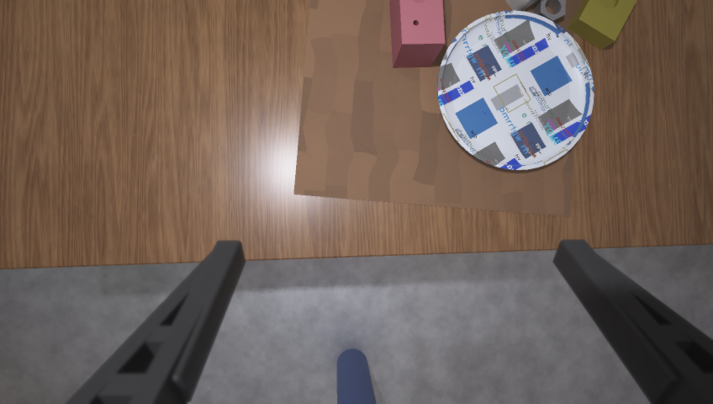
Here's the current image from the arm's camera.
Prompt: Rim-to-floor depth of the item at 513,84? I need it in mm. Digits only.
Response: 13

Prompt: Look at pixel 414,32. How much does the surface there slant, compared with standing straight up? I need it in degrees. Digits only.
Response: 90

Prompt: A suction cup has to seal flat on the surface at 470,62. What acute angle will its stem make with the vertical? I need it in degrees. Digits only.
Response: 0

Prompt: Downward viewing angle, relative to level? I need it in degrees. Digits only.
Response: 86

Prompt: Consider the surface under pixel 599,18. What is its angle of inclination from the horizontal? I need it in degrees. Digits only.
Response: 0

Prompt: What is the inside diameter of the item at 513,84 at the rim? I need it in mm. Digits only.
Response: 189

